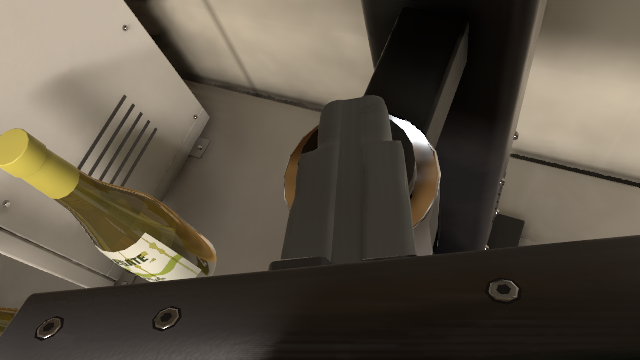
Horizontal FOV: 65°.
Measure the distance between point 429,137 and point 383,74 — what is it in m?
0.032

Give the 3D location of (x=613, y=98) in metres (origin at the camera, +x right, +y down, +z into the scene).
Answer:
(0.264, -0.073, 0.451)

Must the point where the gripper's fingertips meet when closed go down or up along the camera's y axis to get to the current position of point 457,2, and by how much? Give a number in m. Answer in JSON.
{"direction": "up", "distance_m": 0.056}

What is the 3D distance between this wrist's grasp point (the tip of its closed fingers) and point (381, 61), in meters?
0.057

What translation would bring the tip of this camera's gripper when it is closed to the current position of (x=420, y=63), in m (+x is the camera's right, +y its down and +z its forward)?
(0.029, -0.029, 0.041)

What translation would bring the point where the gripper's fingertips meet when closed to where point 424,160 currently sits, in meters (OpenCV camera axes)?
(0.024, 0.011, 0.010)

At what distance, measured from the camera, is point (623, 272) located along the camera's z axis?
68mm

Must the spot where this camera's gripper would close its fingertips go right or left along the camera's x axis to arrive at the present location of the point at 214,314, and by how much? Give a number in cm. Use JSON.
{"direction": "left", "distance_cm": 2.8}

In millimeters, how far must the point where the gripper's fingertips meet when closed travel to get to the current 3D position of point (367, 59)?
400

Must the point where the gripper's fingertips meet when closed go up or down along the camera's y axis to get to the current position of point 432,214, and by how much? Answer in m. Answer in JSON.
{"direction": "down", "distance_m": 0.030}

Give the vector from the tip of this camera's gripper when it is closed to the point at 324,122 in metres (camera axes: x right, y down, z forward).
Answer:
(-0.011, 0.001, -0.016)

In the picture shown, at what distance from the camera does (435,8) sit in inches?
8.56

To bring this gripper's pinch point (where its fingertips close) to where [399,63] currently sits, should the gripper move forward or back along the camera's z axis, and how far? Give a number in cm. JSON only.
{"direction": "forward", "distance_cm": 4.3}

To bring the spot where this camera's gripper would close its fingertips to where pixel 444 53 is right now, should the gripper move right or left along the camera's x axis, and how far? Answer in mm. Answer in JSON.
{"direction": "right", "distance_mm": 38}

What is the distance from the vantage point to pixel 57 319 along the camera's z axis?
8.3 cm

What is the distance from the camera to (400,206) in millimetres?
109

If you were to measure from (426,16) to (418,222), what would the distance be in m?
0.098

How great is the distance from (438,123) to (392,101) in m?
0.024

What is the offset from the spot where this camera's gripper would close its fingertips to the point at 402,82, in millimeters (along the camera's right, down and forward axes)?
(21, -21, 38)

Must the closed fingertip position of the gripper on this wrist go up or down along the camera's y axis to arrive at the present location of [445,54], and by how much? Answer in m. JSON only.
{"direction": "up", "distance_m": 0.033}
